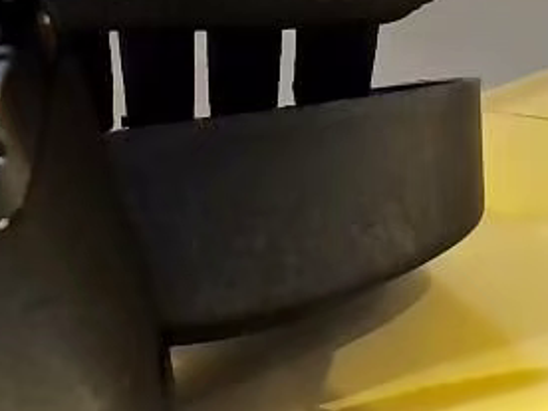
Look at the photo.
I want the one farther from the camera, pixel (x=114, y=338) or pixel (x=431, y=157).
pixel (x=431, y=157)

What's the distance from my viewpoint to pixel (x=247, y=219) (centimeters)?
7.8

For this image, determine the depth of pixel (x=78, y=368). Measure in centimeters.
6.1

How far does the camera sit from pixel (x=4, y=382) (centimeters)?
5.8

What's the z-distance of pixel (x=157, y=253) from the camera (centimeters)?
7.3

